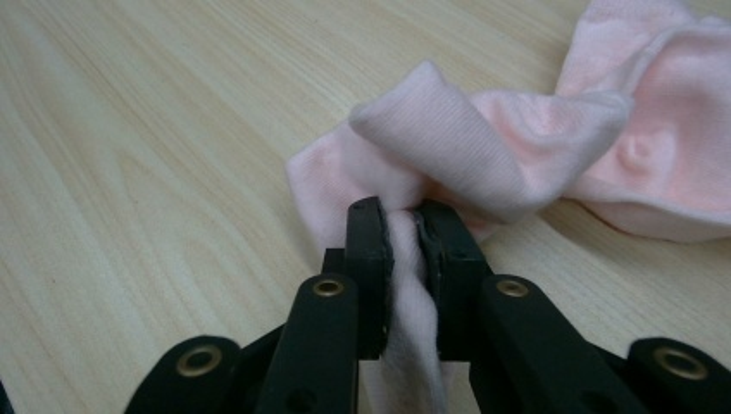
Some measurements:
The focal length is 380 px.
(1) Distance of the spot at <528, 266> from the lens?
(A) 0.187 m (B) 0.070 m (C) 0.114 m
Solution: C
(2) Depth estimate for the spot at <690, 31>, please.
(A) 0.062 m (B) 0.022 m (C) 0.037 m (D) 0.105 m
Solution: D
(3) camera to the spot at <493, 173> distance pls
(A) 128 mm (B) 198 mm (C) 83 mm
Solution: C
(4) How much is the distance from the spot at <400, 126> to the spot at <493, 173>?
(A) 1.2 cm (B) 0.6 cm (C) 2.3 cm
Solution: C
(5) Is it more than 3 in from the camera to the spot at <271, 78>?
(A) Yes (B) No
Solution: A
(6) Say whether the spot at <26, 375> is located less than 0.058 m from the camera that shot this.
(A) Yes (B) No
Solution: B
